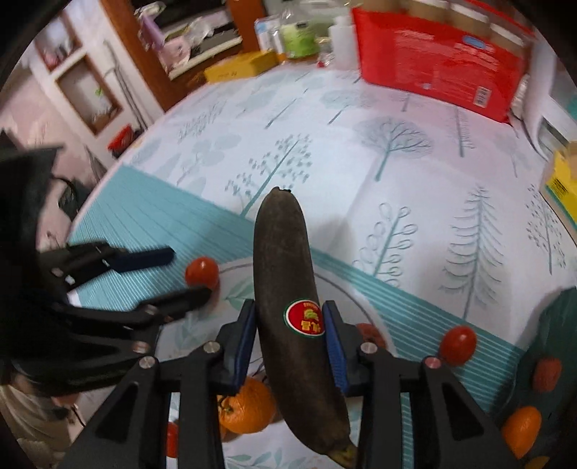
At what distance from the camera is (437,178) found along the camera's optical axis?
0.566 feet

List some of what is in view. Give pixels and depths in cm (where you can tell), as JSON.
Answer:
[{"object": "white leaf-print plate", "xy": [231, 285], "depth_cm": 16.9}, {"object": "orange", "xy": [247, 406], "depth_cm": 9.8}, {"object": "loose tomato", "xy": [457, 345], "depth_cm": 9.5}, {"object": "dark green plate", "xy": [555, 325]}, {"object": "dark overripe banana", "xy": [285, 289], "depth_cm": 10.5}]

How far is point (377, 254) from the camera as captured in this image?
15.5 cm

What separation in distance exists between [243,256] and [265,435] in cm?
14.3

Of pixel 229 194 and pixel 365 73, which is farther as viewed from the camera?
pixel 365 73

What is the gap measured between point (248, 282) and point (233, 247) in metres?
0.036

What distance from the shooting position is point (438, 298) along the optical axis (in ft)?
0.422

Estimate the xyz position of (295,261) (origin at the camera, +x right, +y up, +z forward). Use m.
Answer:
(0.003, -0.007, 0.114)

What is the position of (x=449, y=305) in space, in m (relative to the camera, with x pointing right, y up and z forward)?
(0.115, -0.041, 0.124)

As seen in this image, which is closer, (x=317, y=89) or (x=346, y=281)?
(x=346, y=281)

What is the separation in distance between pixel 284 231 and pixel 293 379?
0.248ft

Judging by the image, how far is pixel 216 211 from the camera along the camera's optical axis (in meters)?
0.209

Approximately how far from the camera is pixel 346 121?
23.6 centimetres

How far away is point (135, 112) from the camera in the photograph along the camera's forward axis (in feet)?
3.077

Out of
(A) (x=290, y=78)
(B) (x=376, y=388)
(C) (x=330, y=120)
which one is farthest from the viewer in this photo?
(A) (x=290, y=78)

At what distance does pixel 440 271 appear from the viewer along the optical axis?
0.449ft

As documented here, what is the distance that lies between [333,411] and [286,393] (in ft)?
0.078

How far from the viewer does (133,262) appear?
0.458ft
